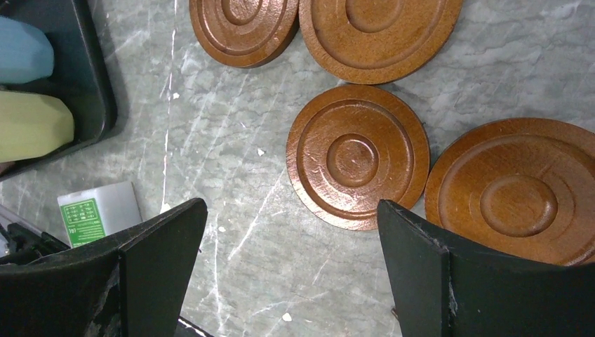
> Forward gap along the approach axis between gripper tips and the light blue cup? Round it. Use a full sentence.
The forward distance from the fingertips along the gripper's pointing direction to the light blue cup is 25 cm.
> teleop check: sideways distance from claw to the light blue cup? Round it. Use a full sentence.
With respect to the gripper tips, the lateral displacement of the light blue cup is 32 cm left.
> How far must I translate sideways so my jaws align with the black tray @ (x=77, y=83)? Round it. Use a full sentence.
For the fingers to line up with the black tray, the hand should shift 27 cm left.
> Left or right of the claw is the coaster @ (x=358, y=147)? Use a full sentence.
To bring the tool in line with the coaster @ (x=358, y=147), nudge it right.
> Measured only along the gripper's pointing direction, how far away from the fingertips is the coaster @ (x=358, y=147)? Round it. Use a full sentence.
The coaster @ (x=358, y=147) lies ahead of the gripper tips, along the gripper axis, by 8 cm.
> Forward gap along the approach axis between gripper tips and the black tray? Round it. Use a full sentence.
The gripper's remaining advance to be level with the black tray is 23 cm.
